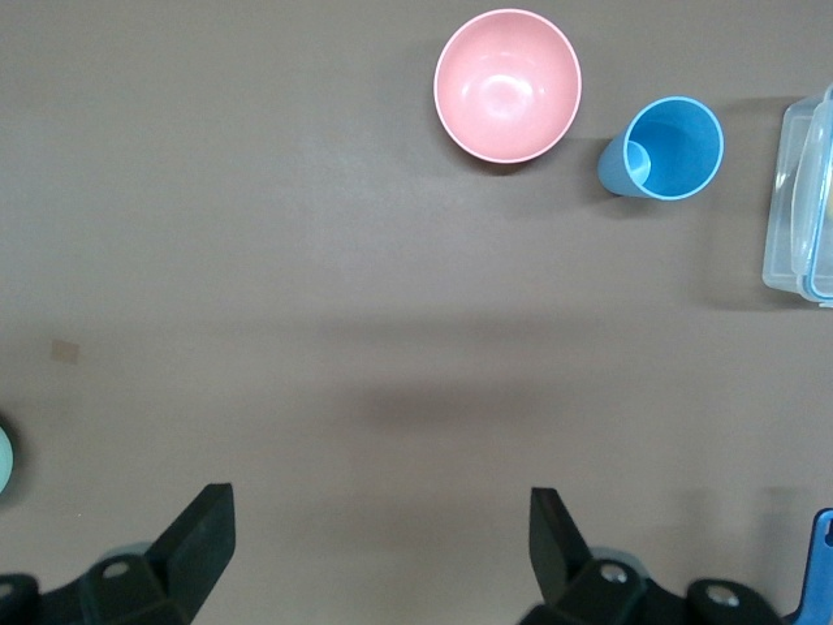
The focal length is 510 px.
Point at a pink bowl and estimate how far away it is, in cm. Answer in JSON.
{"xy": [508, 78], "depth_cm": 49.5}
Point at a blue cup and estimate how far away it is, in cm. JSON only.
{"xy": [667, 155], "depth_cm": 48.6}
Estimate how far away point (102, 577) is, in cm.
10.2
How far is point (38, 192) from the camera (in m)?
0.531
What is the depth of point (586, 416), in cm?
55.7
